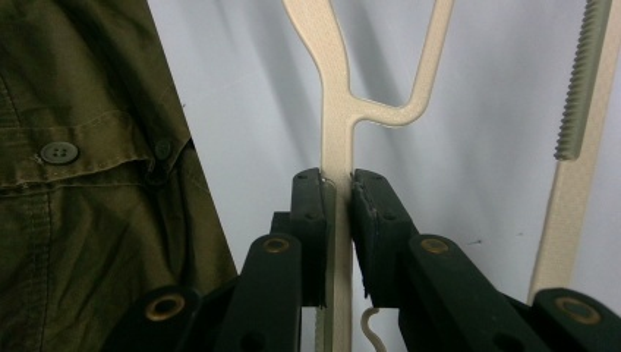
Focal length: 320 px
[request] Need depth of the point at (321, 247) from the camera.
[reply] It's roughly 0.073 meters from the lens.
[request] Relative to the point at (321, 184), how far back does the point at (183, 52) sit?
[reply] Depth difference is 0.091 meters.
[request] Need to know if the point at (322, 260) is further from the camera than the point at (570, 71). (Y/N)
[reply] N
[request] The point at (384, 78) vs the point at (175, 214), which is nearer the lens?
[reply] The point at (384, 78) is nearer the lens.
[request] Report the point-to-point distance between the point at (384, 78) and the point at (175, 214).
[reply] 0.158 meters
[request] how far apart the point at (570, 71) and the point at (322, 260)
[reply] Roughly 0.143 meters.
